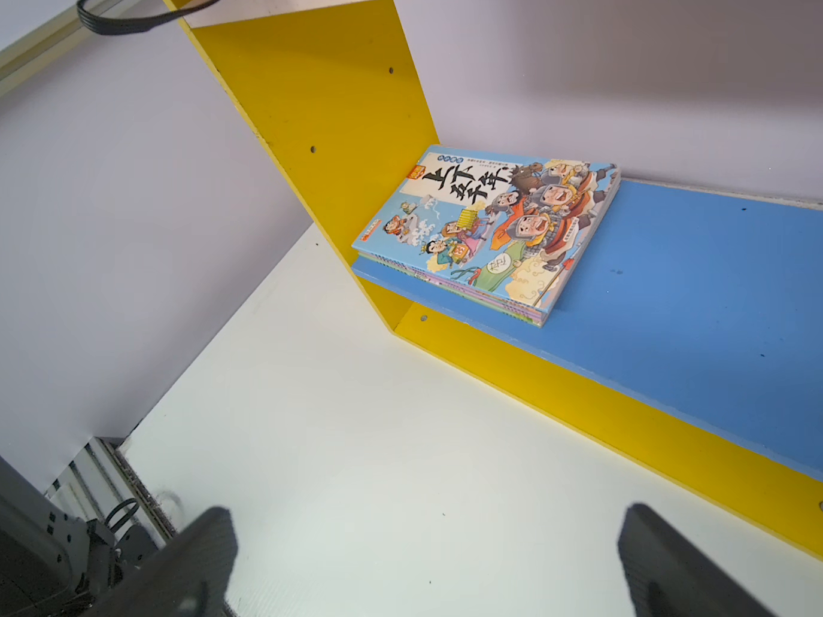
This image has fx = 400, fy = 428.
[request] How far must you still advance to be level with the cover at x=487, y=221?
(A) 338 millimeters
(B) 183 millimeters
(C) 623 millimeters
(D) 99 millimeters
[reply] A
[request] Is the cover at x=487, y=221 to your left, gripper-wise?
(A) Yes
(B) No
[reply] B
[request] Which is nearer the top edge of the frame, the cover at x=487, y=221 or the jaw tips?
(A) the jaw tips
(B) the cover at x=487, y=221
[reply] B
